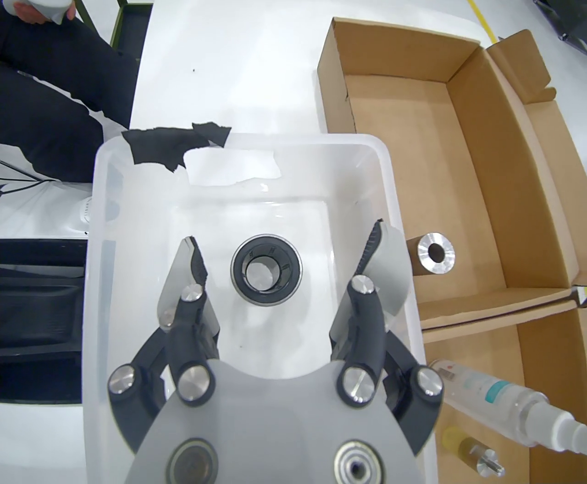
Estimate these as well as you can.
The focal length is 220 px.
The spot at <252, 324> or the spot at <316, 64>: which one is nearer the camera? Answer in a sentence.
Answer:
Between the spot at <252, 324> and the spot at <316, 64>, the one more in the foreground is the spot at <252, 324>.
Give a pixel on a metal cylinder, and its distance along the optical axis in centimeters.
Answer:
<435, 255>, 20 cm
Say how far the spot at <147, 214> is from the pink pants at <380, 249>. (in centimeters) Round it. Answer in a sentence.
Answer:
I'd need a view that shows the pink pants, and this one doesn't.
